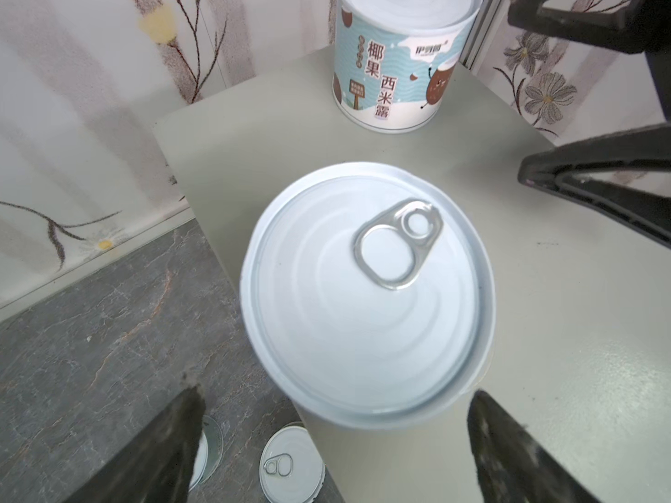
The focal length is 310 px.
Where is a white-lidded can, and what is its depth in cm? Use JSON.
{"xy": [367, 280], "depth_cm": 14.0}
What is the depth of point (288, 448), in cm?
36.3
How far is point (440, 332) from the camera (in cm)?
13.5
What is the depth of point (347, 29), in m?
0.158
